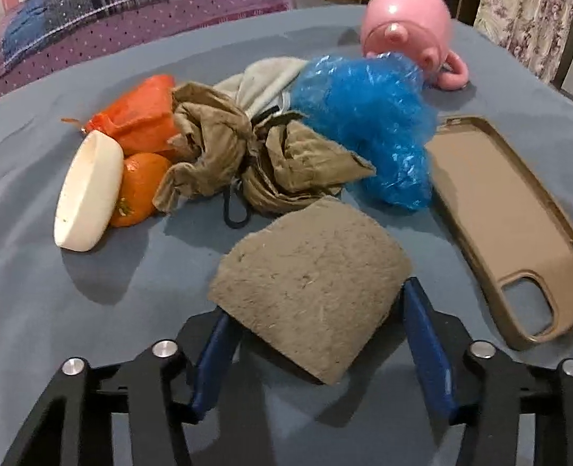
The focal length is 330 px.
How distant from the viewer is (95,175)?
127 millimetres

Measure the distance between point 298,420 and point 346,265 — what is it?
2.28 inches

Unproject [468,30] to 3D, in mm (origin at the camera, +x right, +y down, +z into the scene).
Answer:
(227, -256, 312)

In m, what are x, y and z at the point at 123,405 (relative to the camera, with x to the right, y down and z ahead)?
(-0.043, 0.045, 0.069)

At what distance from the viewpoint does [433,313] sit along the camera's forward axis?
92mm

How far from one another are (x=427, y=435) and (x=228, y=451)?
7.0 cm

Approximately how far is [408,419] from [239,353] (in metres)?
0.07

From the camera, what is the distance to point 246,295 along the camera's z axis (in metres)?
0.10

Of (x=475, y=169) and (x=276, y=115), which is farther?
(x=475, y=169)

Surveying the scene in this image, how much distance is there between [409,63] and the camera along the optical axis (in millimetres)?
144

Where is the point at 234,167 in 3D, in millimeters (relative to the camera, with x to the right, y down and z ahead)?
(-24, -30, 146)

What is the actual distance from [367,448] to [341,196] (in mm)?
115

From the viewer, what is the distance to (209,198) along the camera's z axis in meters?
0.16

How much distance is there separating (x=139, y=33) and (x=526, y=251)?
106.5 centimetres

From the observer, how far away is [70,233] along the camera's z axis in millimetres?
127

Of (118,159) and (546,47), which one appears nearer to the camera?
(118,159)

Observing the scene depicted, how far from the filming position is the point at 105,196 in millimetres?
130

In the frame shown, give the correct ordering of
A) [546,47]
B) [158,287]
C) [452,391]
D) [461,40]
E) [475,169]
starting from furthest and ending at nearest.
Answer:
[546,47], [461,40], [475,169], [158,287], [452,391]

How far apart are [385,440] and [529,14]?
52.71 inches

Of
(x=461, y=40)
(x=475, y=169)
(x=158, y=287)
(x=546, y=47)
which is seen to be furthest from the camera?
(x=546, y=47)

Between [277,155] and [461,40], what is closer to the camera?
[277,155]

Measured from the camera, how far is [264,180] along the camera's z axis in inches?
5.71

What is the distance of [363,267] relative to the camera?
0.10 m
